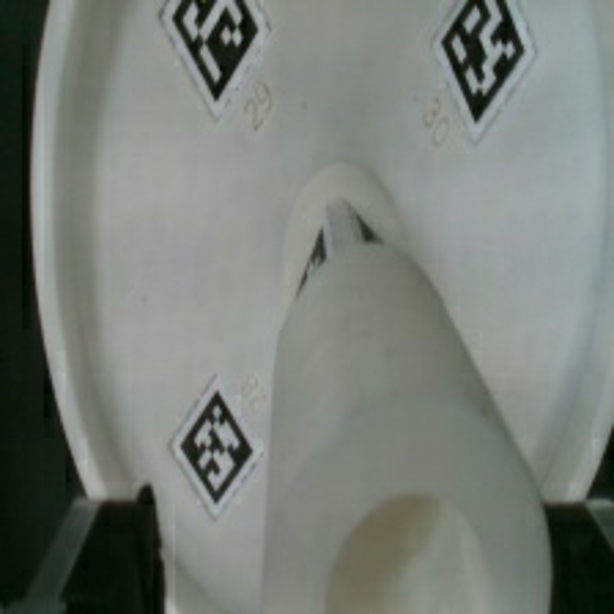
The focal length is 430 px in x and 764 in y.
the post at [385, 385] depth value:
63 millimeters
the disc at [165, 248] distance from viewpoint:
157 millimeters
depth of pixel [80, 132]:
146 millimeters
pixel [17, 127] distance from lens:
151 millimeters
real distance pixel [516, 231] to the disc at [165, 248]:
127 millimeters
